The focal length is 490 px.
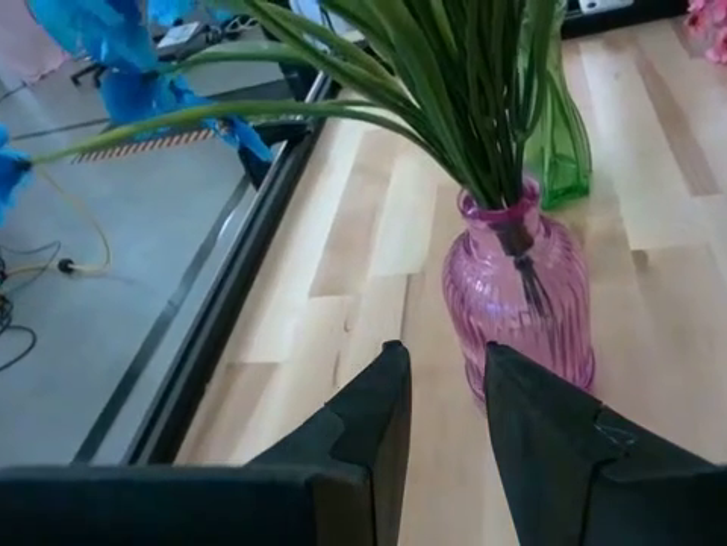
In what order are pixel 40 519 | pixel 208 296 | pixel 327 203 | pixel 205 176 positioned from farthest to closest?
pixel 205 176 → pixel 327 203 → pixel 208 296 → pixel 40 519

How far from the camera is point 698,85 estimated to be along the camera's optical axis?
0.38 metres

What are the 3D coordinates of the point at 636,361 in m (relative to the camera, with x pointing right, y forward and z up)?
(0.142, 0.242, -0.046)

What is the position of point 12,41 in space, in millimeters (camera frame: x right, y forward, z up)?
(-2789, 4141, 1845)

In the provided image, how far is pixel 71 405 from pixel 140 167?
1.57m

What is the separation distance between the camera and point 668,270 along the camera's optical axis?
0.27 meters

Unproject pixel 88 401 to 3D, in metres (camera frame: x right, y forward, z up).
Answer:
(-0.901, 1.677, -0.422)

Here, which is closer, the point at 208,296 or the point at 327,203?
the point at 208,296

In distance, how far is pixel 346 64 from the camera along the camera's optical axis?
0.16 m

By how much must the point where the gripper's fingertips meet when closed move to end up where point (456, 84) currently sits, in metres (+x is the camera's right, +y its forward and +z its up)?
(0.009, 0.041, 0.078)

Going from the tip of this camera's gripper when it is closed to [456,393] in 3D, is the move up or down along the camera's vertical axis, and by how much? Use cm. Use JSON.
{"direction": "down", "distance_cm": 4.6}

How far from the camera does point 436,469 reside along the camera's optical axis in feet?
0.79

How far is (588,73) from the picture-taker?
445 millimetres

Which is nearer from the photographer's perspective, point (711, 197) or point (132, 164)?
point (711, 197)

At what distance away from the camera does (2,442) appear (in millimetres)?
1676

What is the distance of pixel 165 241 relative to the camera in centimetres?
221.2

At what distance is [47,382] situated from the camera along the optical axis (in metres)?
1.81

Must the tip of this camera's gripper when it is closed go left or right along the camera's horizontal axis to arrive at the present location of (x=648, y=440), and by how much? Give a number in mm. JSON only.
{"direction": "right", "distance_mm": 18}

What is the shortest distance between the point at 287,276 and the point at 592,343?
0.739ft

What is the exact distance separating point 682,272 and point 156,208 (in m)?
2.50

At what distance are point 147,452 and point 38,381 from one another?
1876 mm

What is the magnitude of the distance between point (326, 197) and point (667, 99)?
0.30 m

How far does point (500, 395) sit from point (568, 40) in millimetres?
527

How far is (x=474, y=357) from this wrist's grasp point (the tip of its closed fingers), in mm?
116

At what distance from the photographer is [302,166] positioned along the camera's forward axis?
1.592ft

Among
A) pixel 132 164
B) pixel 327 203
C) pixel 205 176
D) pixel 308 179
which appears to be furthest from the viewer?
pixel 132 164

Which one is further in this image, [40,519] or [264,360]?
[264,360]
